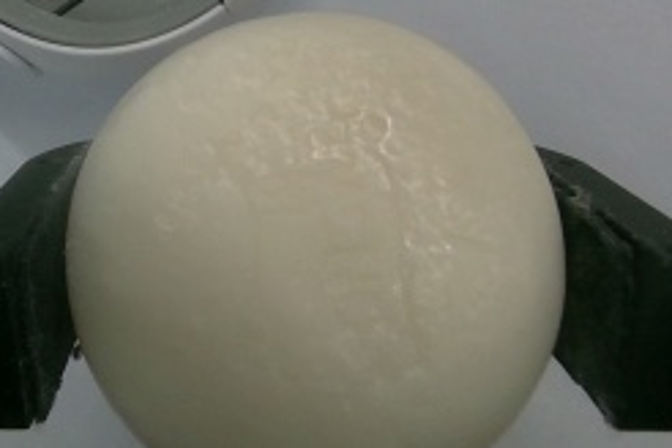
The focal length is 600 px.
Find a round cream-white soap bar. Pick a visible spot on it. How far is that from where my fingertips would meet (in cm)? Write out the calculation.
Where the fingertips would meet: at (297, 184), depth ≈ 11.2 cm
Round cream-white soap bar: at (318, 258), depth ≈ 6.8 cm
Forward = object depth - fingertip depth = 6.8 - 11.2 = -4.4 cm
Right of the fingertips ≈ -0.1 cm
Down from the fingertips ≈ 0.6 cm
Straight-line distance = √(forward² + right² + down²) = √((-4.4)² + (-0.1)² + 0.6²) = 4.4 cm
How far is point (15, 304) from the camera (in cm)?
6.6
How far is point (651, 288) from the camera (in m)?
0.07
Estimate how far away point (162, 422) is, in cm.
7.2
